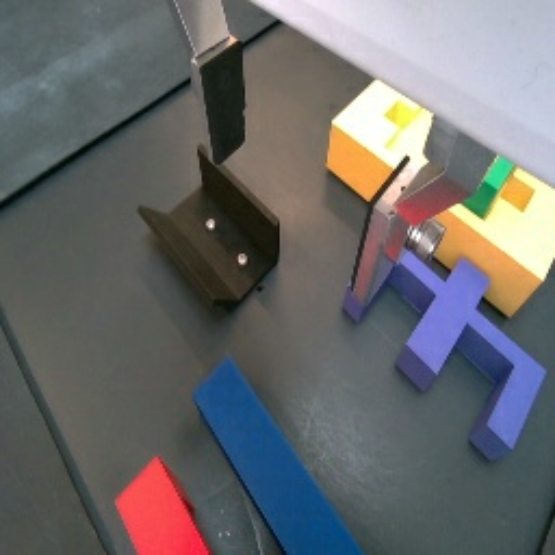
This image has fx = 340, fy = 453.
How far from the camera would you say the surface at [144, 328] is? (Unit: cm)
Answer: Maybe 32.6 centimetres.
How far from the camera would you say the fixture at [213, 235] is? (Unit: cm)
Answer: Maybe 36.8 centimetres.
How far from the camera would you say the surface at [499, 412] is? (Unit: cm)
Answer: Maybe 26.3 centimetres.
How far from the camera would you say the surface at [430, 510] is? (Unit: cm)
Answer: Maybe 26.1 centimetres.
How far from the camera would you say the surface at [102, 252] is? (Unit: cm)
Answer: Maybe 36.4 centimetres.
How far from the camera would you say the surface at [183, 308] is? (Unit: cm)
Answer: Maybe 33.5 centimetres.
